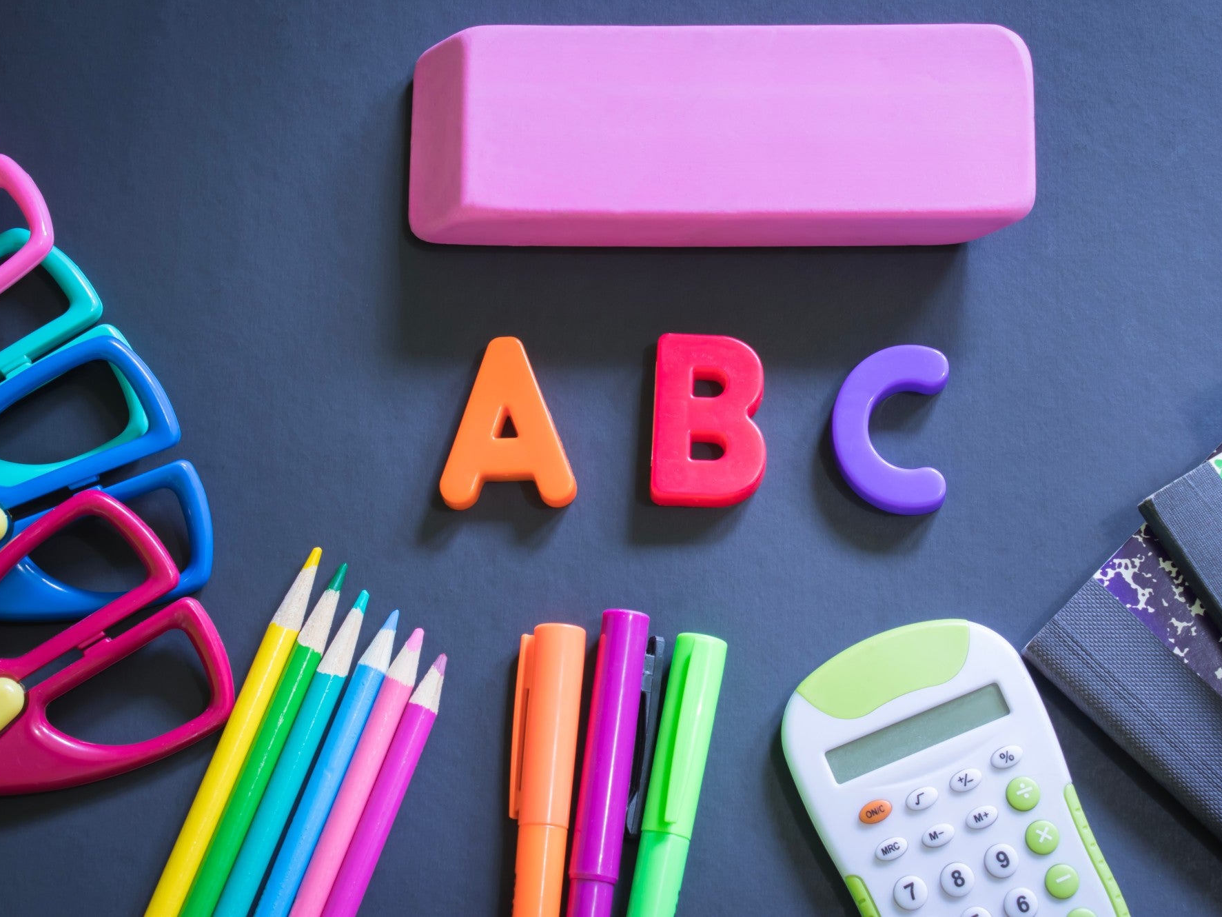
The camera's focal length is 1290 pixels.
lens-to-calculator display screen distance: 0.24 m
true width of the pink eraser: 0.04 m
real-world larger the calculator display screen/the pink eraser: The pink eraser
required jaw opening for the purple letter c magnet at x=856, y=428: 0.02 m
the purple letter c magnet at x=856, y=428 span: 0.03 m
